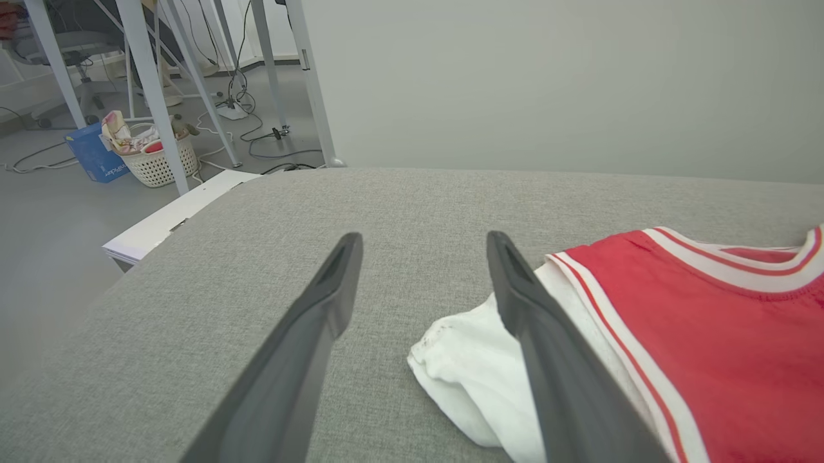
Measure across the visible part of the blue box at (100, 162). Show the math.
Actual size ≈ 20.5 cm
Edge pixels: (81, 129), (111, 180)
Size in pixels = √((111 − 81)² + (180 − 129)²) = 59 px
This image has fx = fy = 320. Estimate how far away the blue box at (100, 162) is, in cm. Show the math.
Distance = focal length × actual size ÷ size in pixels = 320 × 20.5 ÷ 59 = 111.2 cm
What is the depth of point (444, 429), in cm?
15.0
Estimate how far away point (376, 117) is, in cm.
59.9
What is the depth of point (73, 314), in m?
0.703
